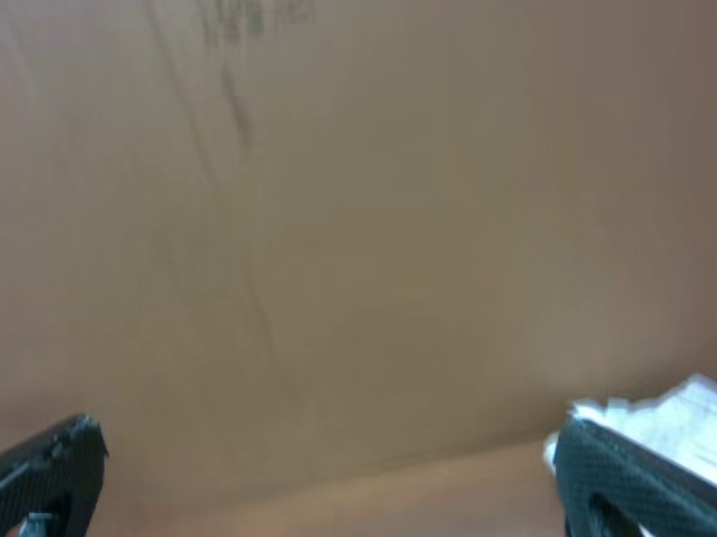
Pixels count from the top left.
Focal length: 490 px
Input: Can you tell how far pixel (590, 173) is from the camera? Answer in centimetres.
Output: 54.4 centimetres
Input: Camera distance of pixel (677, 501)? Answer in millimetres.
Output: 66 millimetres
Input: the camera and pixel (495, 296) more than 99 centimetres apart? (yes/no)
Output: No
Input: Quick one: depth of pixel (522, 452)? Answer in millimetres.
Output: 682 millimetres
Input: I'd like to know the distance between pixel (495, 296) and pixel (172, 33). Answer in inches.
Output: 18.1 inches
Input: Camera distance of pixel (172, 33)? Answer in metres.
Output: 0.451 metres
